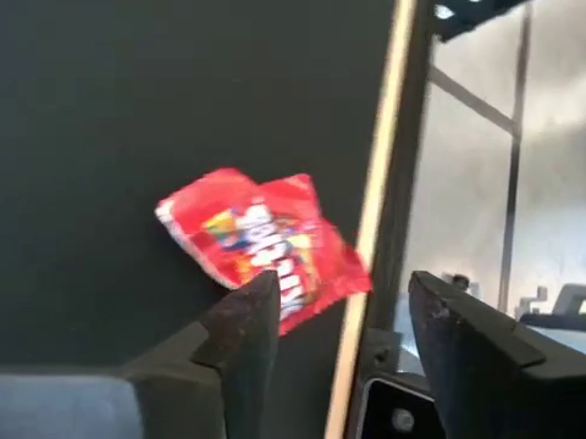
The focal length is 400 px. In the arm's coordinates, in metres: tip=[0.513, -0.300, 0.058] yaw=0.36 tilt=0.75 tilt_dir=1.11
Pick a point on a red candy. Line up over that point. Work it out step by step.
Red candy: at (249, 227)
Spot straight below the gripper: (284, 288)
Gap right in the image ≈ -0.013 m
Gap up in the image ≈ 0.021 m
Image right, in the arm's axes = (cos(yaw), sin(yaw)) = (cos(0.36), sin(0.36)) = (0.936, 0.352)
Image up, in the arm's axes = (-sin(yaw), cos(yaw)) = (-0.352, 0.936)
Move = gap right × image right + gap up × image up = -0.013 × (0.936, 0.352) + 0.021 × (-0.352, 0.936) = (-0.020, 0.015) m
Goal = tip + move = (0.513, -0.300) + (-0.020, 0.015) = (0.493, -0.285) m
Distance to move = √((-0.020)² + 0.015²) = 0.025 m
Lined up to begin with (within 0.02 m)? 0.025 ≥ 0.02, so no
